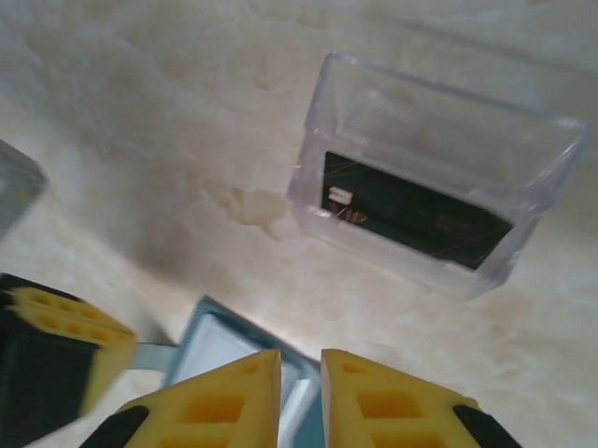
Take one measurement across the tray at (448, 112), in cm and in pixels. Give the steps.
Real span ≈ 10.6 cm
Edge pixels: (404, 275), (457, 87)
Span in pixels = √((457 - 404)² + (275 - 87)²) = 195 px
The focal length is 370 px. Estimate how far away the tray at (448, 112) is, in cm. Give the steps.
Depth = focal length × real span / span in pixels = 370 × 10.6 / 195 = 20.1 cm
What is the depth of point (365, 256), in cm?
21.3
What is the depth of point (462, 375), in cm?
19.9
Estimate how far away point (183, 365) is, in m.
0.24
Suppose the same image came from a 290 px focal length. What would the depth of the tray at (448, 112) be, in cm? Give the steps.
Depth = focal length × real span / span in pixels = 290 × 10.6 / 195 = 15.8 cm
